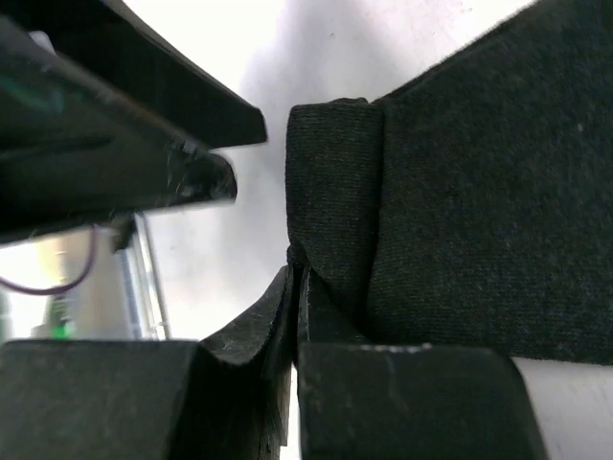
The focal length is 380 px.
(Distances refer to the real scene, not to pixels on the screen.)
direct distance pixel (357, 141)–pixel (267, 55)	10 centimetres
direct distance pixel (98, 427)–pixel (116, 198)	9 centimetres
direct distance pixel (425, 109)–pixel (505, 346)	7 centimetres
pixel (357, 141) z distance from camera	13 centimetres
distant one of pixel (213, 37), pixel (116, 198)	pixel (213, 37)
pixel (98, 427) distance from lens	3 centimetres
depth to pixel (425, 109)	12 centimetres
